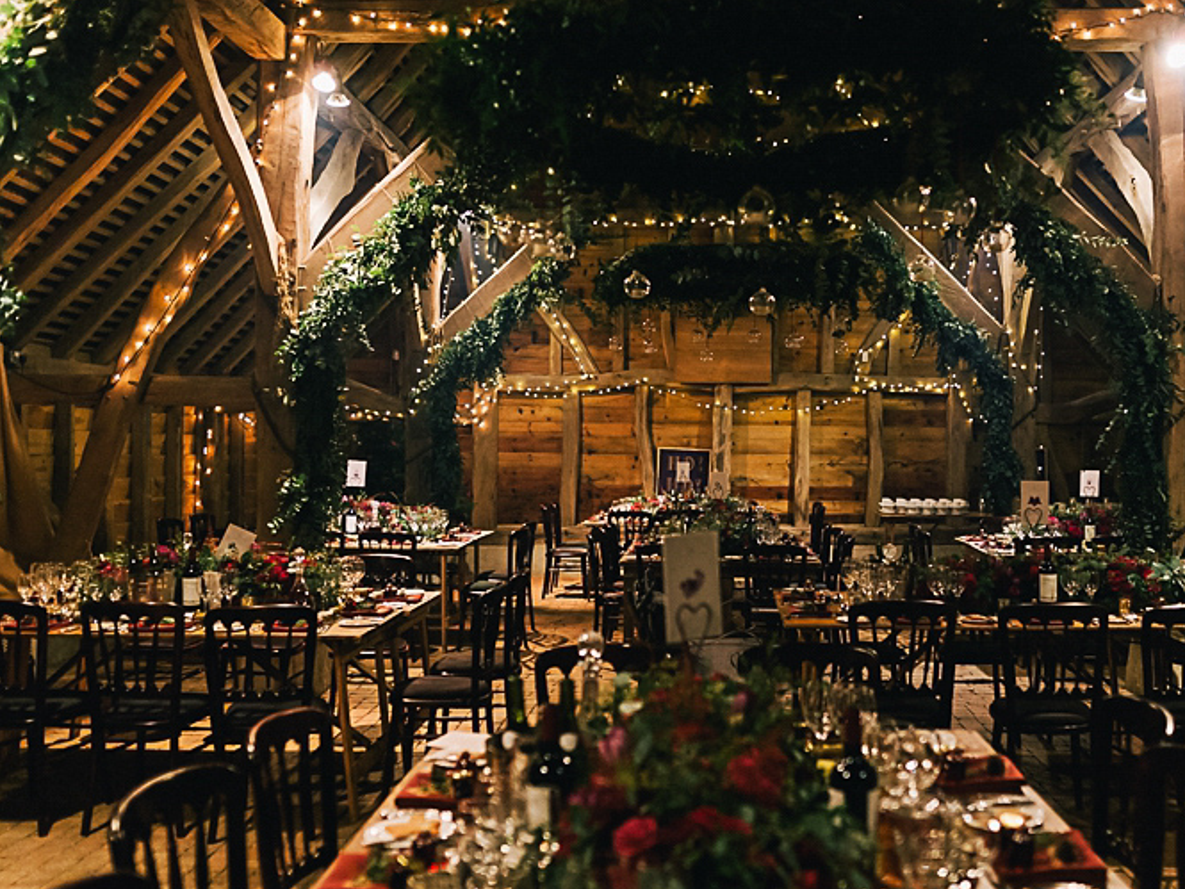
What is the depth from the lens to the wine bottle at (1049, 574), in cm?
625.0
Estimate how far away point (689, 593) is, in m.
3.123
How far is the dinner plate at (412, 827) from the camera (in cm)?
282.4
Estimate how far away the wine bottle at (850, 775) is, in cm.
235.2
